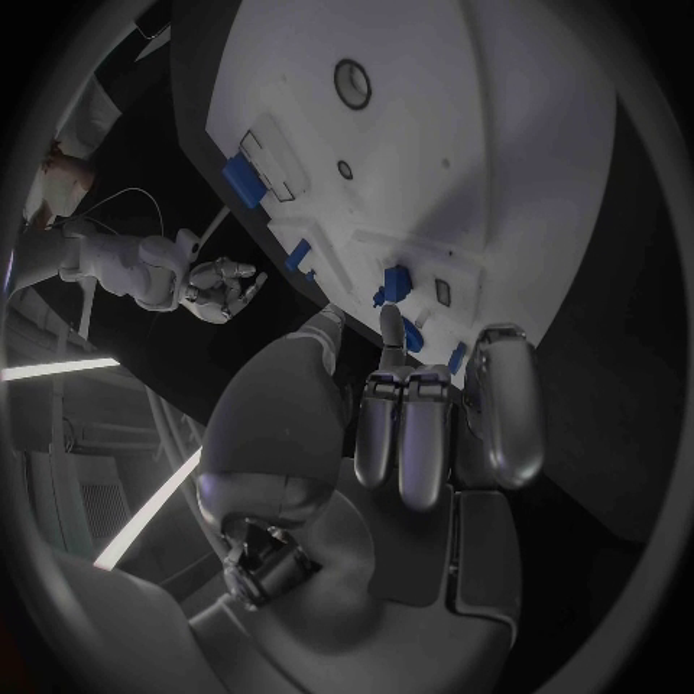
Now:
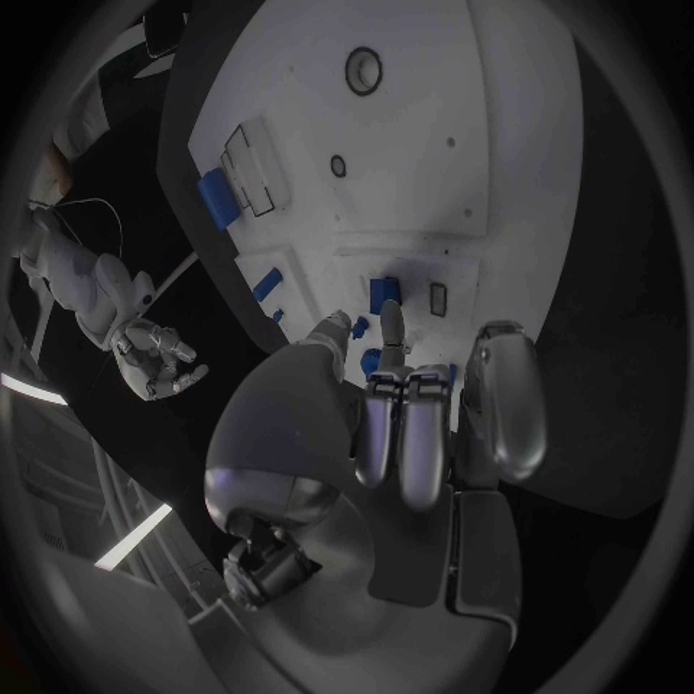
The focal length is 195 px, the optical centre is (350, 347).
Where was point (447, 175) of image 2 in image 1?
[444, 191]
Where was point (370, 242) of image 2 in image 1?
[383, 231]
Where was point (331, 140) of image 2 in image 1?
[335, 145]
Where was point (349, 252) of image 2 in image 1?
[365, 237]
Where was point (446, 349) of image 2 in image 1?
[455, 329]
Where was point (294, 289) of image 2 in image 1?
[321, 258]
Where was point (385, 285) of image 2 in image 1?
[397, 273]
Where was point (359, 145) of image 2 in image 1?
[360, 153]
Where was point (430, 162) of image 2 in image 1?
[427, 177]
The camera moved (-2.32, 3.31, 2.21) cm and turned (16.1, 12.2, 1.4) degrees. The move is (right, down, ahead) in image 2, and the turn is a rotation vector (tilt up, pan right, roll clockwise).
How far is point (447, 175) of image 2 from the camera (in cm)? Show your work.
Match in image 1: (444, 191)
Lens distortion: too large to triangulate
Estimated depth ≈ 7.7 cm
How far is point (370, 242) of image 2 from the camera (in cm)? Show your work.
Match in image 1: (383, 231)
Lens distortion: too large to triangulate
Estimated depth ≈ 14.2 cm
